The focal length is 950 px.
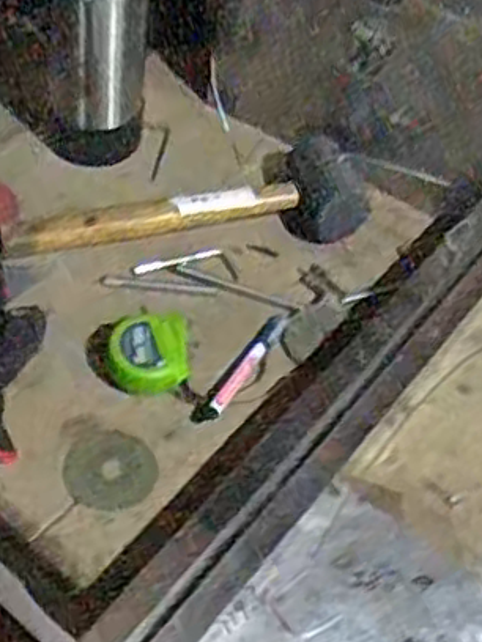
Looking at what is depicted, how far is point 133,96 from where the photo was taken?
0.914 m

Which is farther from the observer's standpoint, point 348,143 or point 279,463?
point 348,143

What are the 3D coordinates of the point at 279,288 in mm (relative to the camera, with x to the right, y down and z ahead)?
(34, -29, 852)

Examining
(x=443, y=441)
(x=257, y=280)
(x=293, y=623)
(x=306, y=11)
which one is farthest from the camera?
(x=306, y=11)

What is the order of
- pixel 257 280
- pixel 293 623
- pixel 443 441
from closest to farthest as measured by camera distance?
pixel 293 623
pixel 443 441
pixel 257 280

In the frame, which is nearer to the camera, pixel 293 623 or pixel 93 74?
pixel 293 623

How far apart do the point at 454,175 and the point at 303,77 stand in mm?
189

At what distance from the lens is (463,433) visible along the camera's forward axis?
0.778 m

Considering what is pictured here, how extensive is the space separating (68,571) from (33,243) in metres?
0.297

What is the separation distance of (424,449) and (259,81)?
0.427 metres

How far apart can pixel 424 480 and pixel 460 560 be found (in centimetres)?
6.7

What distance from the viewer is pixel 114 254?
842 millimetres

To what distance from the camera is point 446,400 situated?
31.19 inches

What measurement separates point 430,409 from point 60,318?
0.317m

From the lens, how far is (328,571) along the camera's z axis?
2.264ft

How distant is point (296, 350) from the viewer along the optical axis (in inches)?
31.93

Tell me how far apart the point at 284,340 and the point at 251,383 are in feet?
0.179

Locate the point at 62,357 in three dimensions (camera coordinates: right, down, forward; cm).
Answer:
(-14.7, 3.0, 77.6)

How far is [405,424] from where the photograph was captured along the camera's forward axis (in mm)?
771

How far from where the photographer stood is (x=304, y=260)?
0.869 metres

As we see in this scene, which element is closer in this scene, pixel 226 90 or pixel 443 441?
pixel 443 441

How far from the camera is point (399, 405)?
0.777 m

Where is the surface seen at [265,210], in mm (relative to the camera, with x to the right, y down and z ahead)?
(22, -103, 886)
